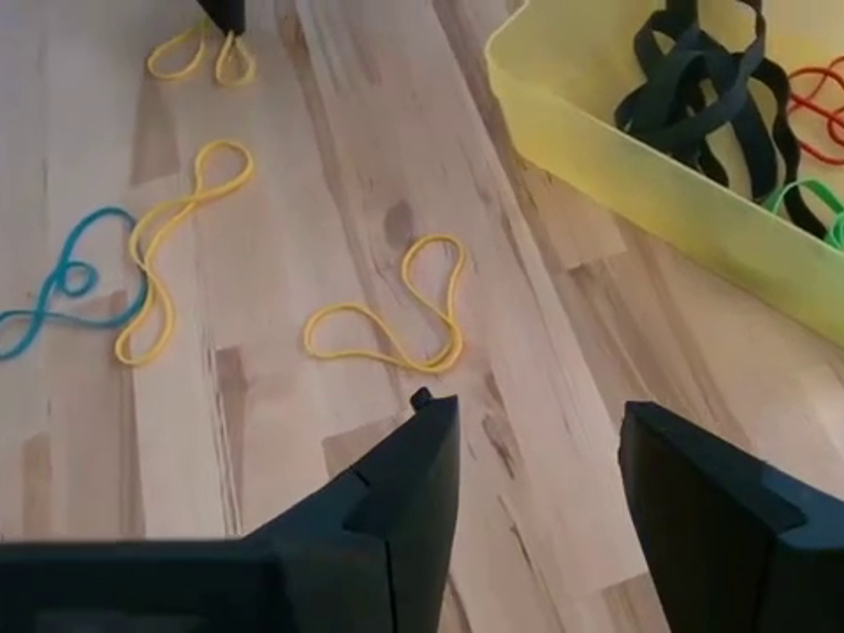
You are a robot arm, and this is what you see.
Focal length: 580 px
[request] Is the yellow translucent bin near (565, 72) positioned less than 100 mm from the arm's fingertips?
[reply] No.
